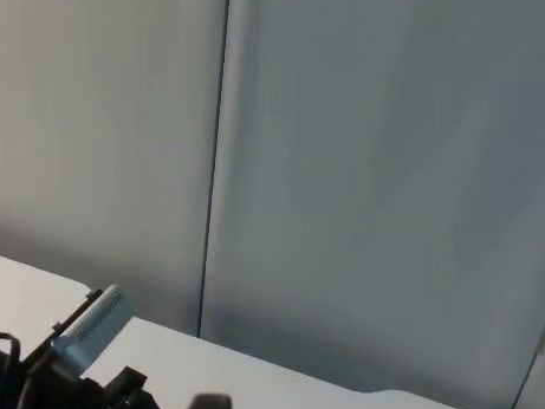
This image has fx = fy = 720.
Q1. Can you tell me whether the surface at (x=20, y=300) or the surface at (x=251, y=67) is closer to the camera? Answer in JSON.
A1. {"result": "surface at (x=251, y=67)"}

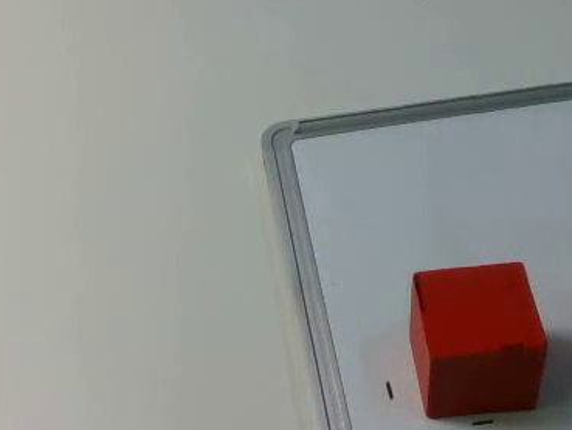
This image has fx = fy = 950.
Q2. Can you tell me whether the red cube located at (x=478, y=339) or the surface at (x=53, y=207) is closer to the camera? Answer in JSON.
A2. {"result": "red cube located at (x=478, y=339)"}

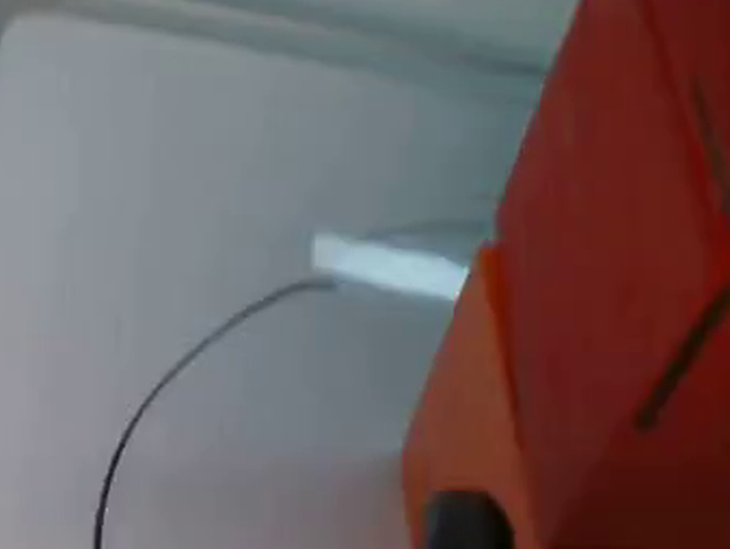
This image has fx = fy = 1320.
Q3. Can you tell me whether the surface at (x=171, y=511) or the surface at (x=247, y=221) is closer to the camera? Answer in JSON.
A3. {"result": "surface at (x=171, y=511)"}

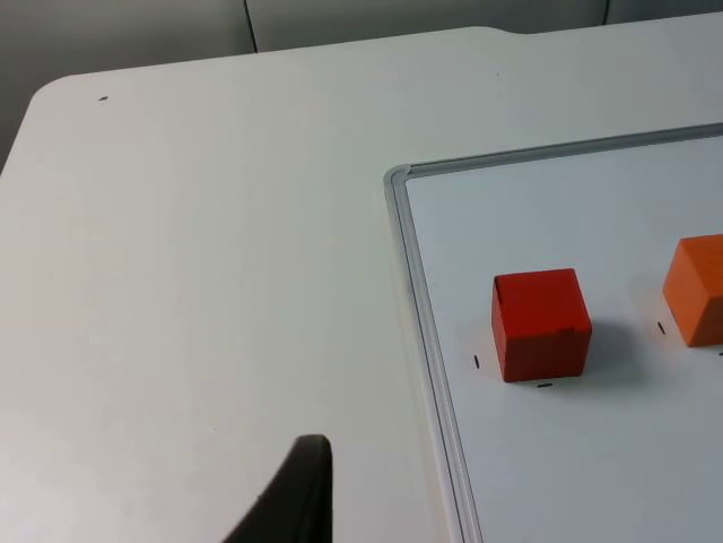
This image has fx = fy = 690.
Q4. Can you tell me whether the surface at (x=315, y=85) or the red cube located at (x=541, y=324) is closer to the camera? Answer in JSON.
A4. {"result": "red cube located at (x=541, y=324)"}

